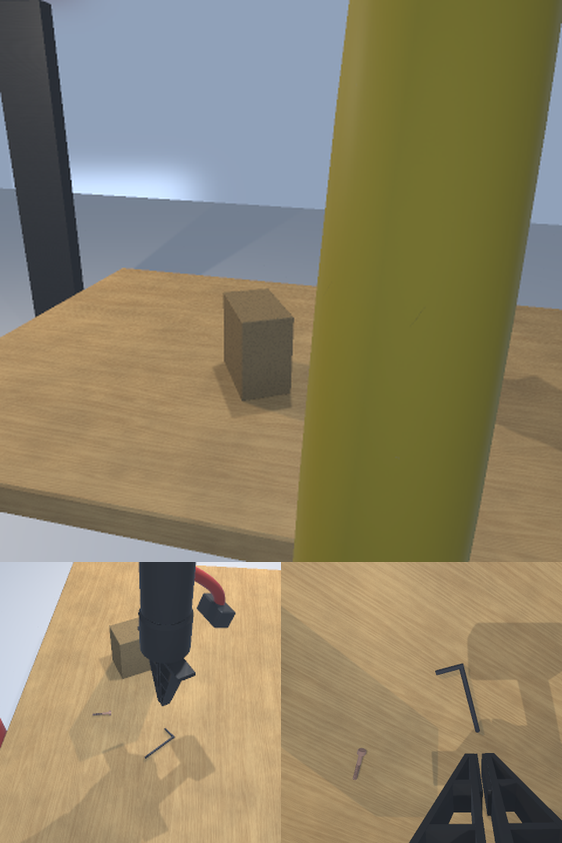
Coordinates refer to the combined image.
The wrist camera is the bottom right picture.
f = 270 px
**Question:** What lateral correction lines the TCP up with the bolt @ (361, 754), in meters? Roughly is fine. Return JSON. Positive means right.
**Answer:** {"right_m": -0.10}

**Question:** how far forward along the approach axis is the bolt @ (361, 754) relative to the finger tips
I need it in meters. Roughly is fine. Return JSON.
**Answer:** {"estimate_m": 0.10}

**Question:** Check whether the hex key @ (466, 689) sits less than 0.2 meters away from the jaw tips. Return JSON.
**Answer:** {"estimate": true}

